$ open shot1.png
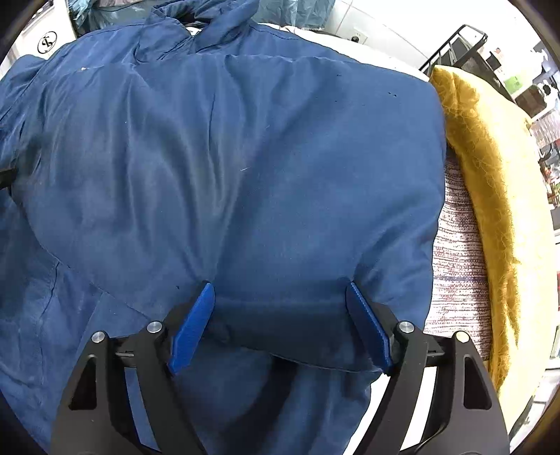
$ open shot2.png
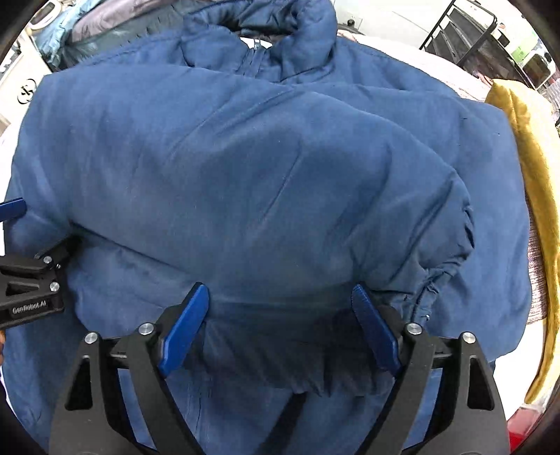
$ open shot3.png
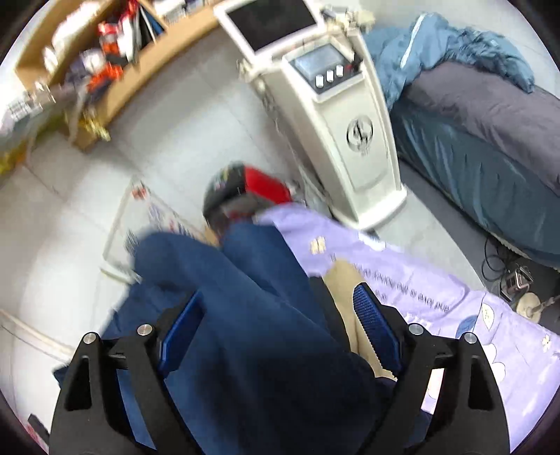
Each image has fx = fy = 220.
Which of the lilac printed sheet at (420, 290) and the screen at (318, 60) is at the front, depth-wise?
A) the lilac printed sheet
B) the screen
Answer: A)
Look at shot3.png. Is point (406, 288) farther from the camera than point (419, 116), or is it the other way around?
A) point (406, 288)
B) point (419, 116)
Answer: B)
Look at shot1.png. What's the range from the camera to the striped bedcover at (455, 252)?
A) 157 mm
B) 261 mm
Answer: A)
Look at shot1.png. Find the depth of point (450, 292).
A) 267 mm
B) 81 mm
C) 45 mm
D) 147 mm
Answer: D)
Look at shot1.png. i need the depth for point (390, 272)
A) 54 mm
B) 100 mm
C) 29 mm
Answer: B)
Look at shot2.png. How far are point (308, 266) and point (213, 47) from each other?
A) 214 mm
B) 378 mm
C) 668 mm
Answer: A)
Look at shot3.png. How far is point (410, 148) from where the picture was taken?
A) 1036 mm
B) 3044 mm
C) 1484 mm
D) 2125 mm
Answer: A)
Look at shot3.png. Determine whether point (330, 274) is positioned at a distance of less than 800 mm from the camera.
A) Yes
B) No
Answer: A)
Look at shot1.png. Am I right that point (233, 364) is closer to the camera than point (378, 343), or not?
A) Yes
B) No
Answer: B)
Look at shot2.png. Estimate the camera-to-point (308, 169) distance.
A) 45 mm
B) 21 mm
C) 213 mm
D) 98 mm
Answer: D)
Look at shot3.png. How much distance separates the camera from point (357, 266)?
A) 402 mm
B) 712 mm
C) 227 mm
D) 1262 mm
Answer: A)
